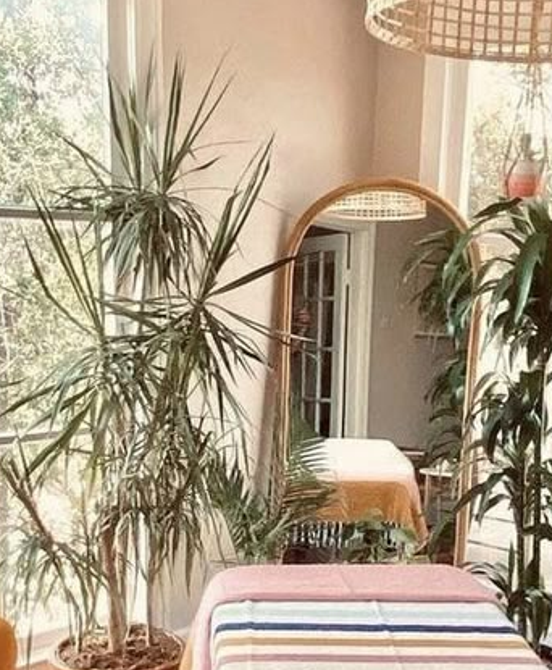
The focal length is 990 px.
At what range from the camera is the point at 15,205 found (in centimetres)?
282

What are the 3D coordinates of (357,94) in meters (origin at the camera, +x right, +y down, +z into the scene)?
(0.29, -0.82, 3.54)

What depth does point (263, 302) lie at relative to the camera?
3306mm

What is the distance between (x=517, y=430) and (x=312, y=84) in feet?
4.43

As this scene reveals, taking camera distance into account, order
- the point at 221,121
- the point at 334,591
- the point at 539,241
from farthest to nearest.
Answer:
1. the point at 221,121
2. the point at 539,241
3. the point at 334,591

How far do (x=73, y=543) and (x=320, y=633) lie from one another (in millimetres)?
1003

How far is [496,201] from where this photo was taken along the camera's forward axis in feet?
10.8

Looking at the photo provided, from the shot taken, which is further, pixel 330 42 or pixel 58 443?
pixel 330 42

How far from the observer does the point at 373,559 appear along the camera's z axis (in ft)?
10.3

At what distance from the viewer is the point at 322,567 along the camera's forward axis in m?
2.41

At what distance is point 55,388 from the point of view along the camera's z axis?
100 inches

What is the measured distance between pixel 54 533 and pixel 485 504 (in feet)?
4.14

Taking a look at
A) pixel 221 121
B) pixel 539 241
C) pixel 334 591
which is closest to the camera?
pixel 334 591

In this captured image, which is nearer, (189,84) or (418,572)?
(418,572)

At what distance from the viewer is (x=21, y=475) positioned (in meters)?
2.60

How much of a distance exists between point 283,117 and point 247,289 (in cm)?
57

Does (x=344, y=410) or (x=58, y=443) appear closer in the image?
(x=58, y=443)

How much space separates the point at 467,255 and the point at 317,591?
1.39 meters

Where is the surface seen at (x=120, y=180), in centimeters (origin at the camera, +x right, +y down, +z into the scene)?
(-44, -43, 297)

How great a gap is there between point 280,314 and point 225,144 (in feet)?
1.83

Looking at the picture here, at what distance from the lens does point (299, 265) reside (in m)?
3.31

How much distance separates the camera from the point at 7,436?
285 cm

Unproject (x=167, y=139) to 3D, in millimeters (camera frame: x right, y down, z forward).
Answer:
(-294, -531, 2878)
